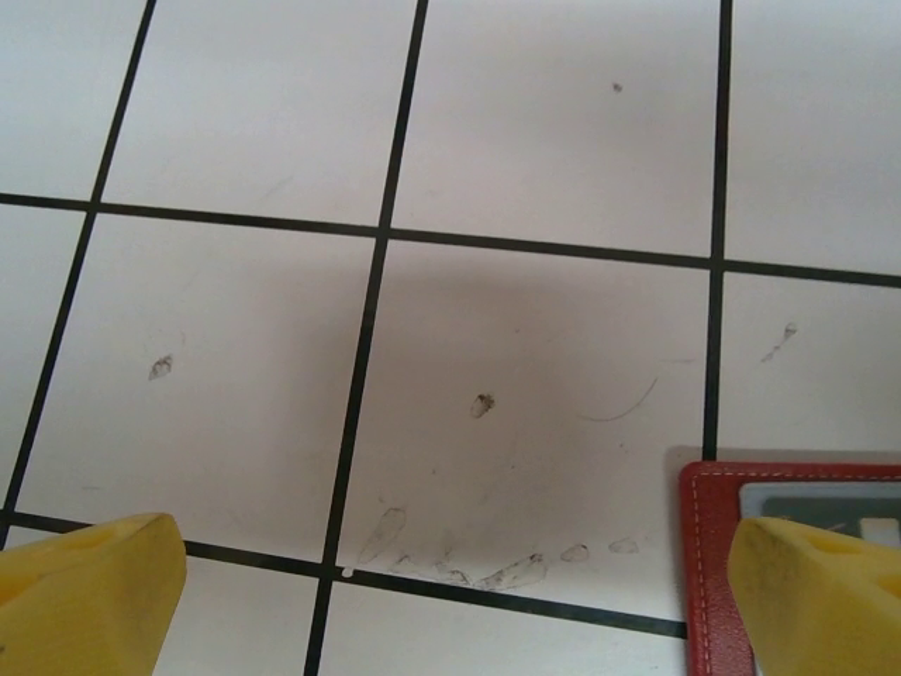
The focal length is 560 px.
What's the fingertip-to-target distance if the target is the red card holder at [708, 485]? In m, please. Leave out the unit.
0.083
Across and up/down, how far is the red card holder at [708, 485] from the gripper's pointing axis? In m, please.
right 0.066, then down 0.025
